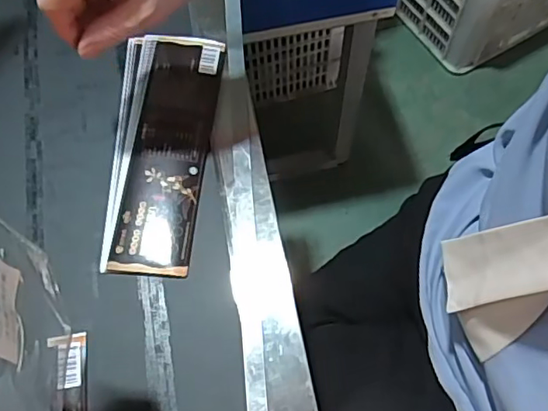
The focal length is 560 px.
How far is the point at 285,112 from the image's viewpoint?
1.328 m

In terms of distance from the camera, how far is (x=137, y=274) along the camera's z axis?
1.493 ft

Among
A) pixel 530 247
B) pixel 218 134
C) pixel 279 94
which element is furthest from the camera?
pixel 279 94

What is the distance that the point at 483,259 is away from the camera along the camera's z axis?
0.406 metres

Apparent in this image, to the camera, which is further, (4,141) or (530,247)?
(4,141)

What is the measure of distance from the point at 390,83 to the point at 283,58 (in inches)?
12.00

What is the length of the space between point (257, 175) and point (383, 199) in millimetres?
765

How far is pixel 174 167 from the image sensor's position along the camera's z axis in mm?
489

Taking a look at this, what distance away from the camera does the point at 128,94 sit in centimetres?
52.4

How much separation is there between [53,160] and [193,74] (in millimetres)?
147

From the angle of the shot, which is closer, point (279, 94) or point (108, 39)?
point (108, 39)

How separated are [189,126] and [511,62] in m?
1.099

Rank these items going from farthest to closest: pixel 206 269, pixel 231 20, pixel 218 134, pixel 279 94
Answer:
pixel 279 94, pixel 231 20, pixel 218 134, pixel 206 269

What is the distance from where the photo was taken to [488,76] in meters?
1.323

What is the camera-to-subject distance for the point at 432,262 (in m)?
0.531

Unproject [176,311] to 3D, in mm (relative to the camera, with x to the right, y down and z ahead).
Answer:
(-77, 84, 446)

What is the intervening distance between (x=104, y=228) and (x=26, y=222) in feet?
0.215

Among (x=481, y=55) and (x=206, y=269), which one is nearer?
(x=206, y=269)

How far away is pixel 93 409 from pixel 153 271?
110 mm

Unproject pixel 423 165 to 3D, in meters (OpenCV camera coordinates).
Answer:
(0.345, -0.092, 1.274)

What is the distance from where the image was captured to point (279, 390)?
1.377 feet

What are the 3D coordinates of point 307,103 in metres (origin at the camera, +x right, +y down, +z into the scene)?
(0.081, -0.243, 1.336)

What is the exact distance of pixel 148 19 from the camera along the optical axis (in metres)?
0.395
